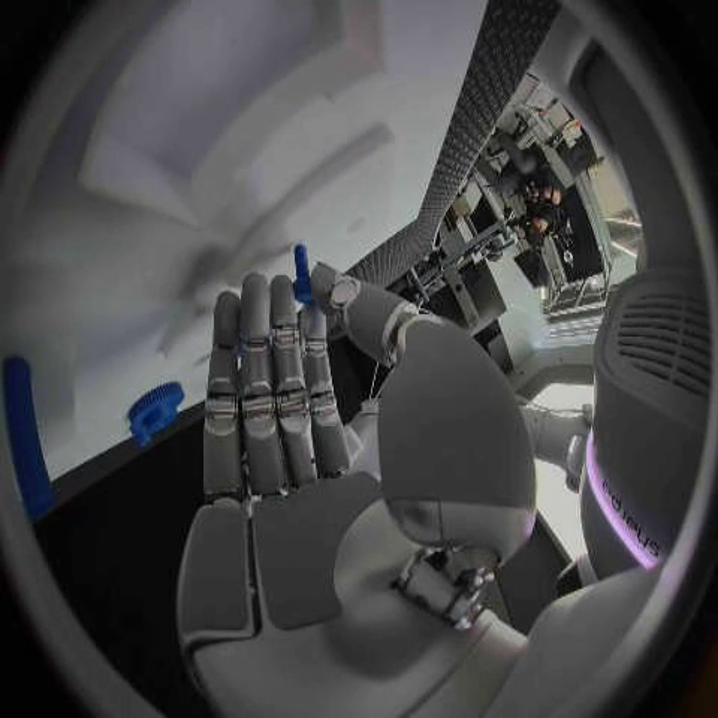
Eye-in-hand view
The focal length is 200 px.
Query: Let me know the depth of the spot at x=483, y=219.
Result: I'd estimate 111.1 centimetres.
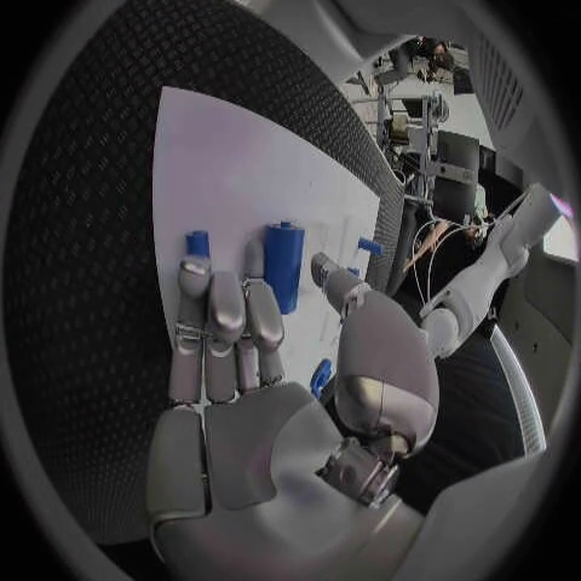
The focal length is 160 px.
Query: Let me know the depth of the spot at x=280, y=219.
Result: I'd estimate 14.1 centimetres.
